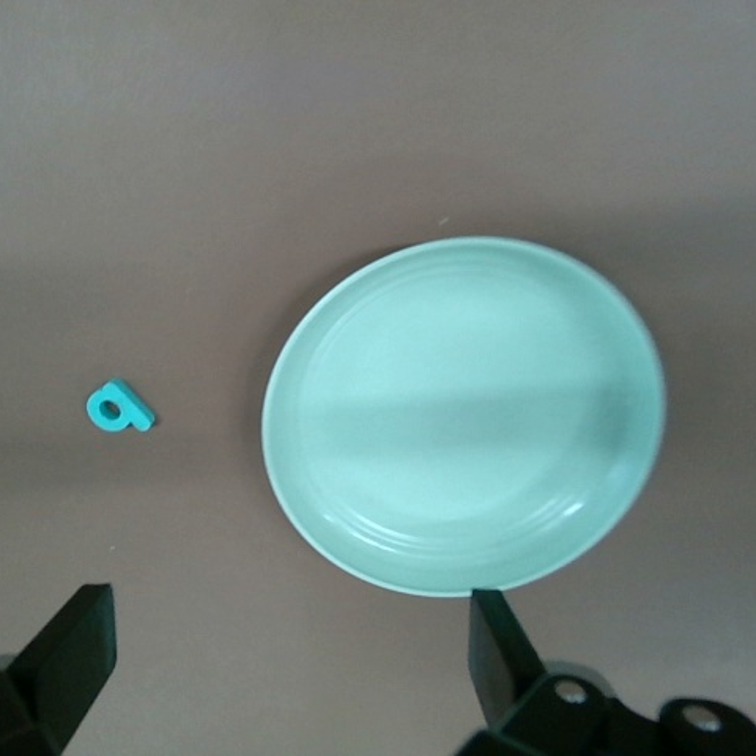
Q1. The blue plate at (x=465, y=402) is to the right of the end effector, true? Answer yes or no.
A1. Yes.

Q2. How far in the gripper's pointing direction does the blue plate lie beyond the fingertips? Roughly is fine.
A2. 16 centimetres.

